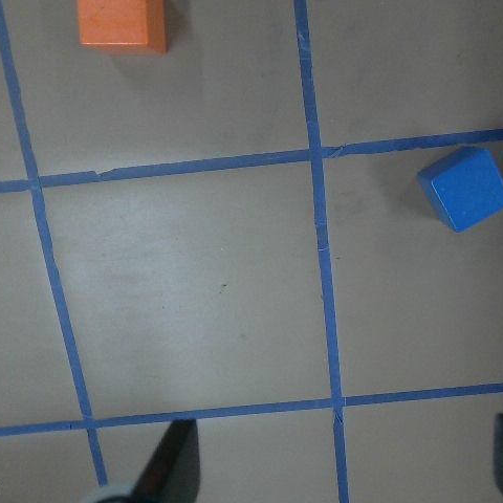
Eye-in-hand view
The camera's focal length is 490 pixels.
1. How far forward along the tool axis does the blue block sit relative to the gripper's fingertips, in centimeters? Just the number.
22.3
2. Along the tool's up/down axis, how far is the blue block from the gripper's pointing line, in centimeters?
8.0 up
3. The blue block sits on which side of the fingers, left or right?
right
